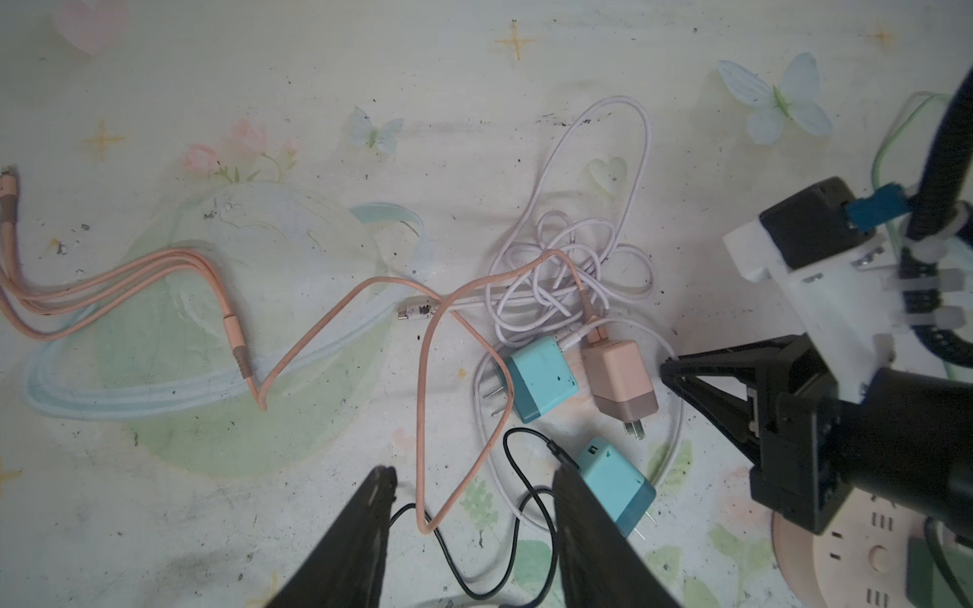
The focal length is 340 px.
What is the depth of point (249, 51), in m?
0.274
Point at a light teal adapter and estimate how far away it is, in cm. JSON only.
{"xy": [623, 490], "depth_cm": 22.4}
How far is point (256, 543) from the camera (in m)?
0.221
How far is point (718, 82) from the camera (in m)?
0.314
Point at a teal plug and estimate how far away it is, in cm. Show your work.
Location: (545, 383)
Edges: (513, 391), (566, 362)
Apparent size = √((566 − 513)² + (391 − 362)²) = 60 px
True size ≈ 4.0 cm
Distance from the camera = focal length × true size / apparent size = 340 × 4.0 / 60 = 22.7 cm
